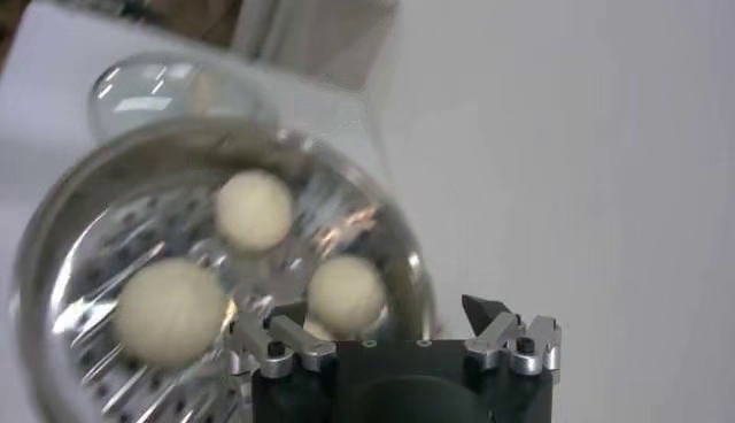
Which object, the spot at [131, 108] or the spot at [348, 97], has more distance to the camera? The spot at [348, 97]
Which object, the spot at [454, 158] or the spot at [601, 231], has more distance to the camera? The spot at [454, 158]
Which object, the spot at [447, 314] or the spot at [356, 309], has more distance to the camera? The spot at [447, 314]
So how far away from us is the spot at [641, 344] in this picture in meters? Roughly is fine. Approx. 0.40 metres
